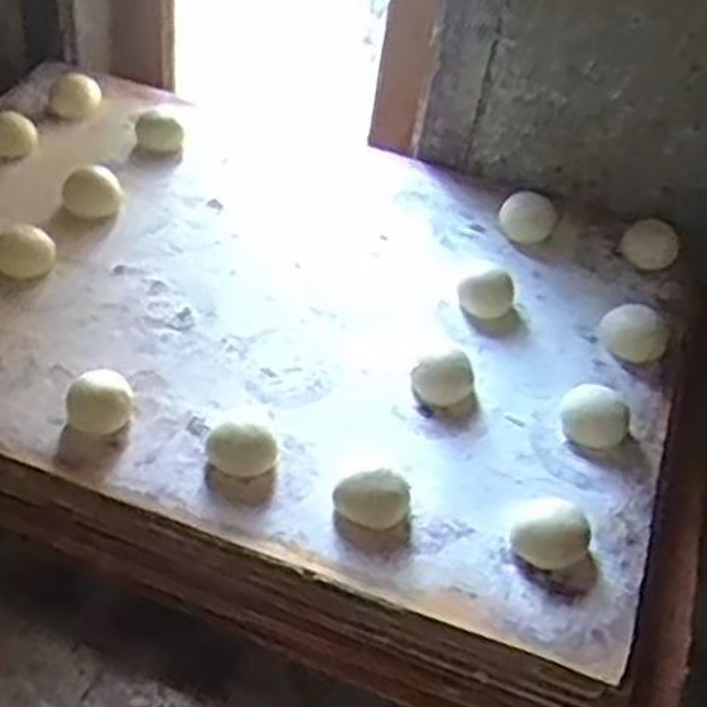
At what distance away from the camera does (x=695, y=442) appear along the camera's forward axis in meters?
0.95

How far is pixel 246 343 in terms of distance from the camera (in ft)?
2.21

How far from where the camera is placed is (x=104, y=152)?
2.782ft

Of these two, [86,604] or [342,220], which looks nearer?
[86,604]

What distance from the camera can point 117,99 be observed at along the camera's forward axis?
893 millimetres

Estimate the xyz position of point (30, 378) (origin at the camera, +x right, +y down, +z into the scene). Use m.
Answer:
(-0.214, 0.017, 0.630)

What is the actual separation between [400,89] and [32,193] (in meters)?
0.33

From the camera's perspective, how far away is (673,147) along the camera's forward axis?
31.37 inches

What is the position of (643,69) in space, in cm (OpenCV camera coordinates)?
(22.4, -22.0, 78.1)

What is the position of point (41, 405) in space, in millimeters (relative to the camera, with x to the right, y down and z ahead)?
(-202, 34, 614)

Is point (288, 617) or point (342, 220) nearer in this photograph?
point (288, 617)

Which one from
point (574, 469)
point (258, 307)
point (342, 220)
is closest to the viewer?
point (574, 469)

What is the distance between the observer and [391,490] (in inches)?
22.16

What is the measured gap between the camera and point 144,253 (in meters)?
0.74

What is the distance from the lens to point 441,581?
0.55 metres

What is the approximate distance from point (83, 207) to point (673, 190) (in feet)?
1.57

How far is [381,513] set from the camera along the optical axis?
57.1 centimetres

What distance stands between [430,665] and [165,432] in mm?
215

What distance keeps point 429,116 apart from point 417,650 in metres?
0.47

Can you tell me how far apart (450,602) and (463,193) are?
41.0 cm

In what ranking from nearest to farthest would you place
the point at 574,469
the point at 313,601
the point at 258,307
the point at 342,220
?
the point at 313,601 < the point at 574,469 < the point at 258,307 < the point at 342,220

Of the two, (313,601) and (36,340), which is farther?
(36,340)

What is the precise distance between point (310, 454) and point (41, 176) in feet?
1.30
